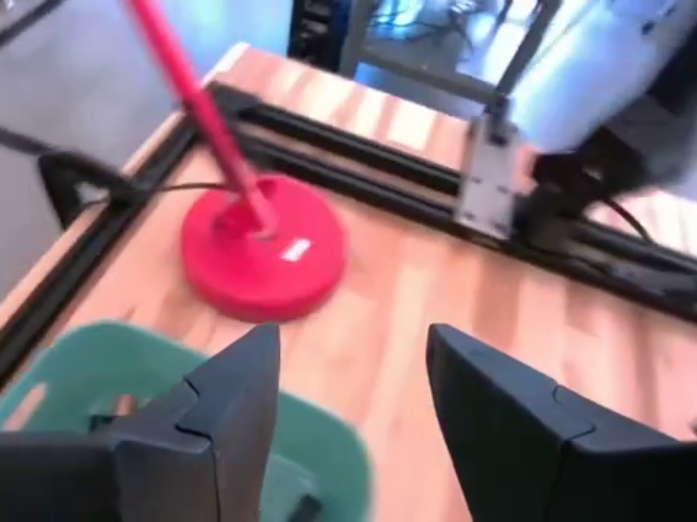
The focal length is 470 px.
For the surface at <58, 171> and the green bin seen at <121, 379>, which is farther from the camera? The surface at <58, 171>.
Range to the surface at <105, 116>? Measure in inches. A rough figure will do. 56 inches.
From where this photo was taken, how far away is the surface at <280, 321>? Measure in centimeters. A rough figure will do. 37 centimeters.
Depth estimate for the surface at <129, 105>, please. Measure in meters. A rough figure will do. 1.48 meters.
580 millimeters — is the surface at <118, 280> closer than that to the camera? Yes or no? Yes.
